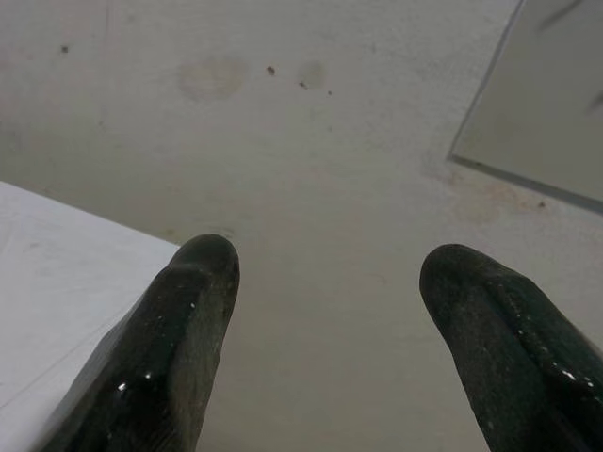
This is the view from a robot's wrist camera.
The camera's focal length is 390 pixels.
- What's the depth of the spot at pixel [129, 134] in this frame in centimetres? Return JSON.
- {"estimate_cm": 44.6}
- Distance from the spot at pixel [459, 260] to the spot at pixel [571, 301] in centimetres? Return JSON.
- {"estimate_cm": 36.1}
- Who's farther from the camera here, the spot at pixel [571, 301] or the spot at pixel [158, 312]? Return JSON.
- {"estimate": "spot at pixel [571, 301]"}
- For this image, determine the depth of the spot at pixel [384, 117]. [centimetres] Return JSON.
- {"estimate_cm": 35.5}
